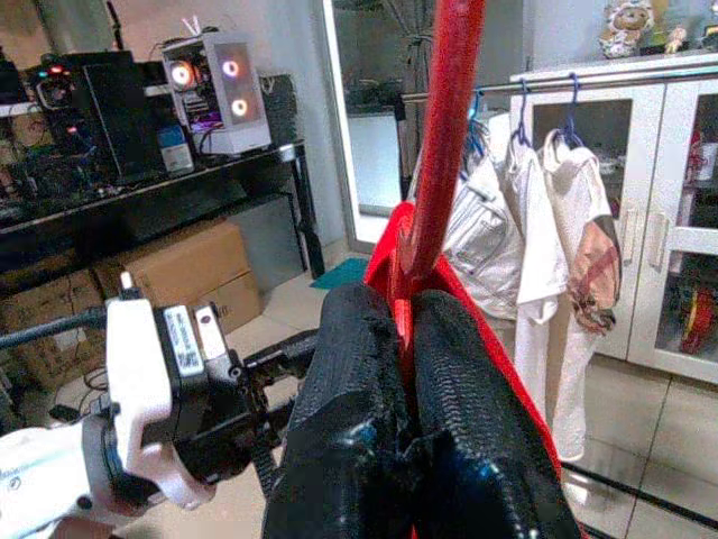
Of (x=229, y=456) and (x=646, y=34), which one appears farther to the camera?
(x=646, y=34)

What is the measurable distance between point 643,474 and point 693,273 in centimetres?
50.9

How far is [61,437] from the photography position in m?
0.21

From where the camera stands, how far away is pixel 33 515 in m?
0.20

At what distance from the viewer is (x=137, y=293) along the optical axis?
0.638 ft

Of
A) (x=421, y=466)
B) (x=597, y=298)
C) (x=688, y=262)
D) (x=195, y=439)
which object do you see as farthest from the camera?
(x=688, y=262)

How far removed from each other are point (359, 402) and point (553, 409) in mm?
880

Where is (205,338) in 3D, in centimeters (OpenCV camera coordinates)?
(-6.6, 3.4, 20.1)

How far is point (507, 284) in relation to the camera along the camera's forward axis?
0.78 m

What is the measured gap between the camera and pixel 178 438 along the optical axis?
185 mm

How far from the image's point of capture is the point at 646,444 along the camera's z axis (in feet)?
3.61

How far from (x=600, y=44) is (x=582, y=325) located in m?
0.98

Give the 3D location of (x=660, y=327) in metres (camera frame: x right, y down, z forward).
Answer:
(0.853, 0.180, 1.240)

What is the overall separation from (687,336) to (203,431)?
1.39 metres

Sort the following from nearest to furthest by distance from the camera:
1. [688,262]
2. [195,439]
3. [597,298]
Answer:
[195,439] → [597,298] → [688,262]

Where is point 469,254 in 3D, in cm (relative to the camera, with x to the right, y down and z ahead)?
(19.9, -1.4, 77.4)

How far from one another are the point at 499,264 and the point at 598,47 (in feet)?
3.05

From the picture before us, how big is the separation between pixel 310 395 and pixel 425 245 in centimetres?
2.8

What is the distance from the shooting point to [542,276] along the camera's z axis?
2.257ft

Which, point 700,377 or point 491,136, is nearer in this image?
point 491,136

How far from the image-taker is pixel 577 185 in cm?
68.5

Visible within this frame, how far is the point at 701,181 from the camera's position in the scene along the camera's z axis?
40.88 inches
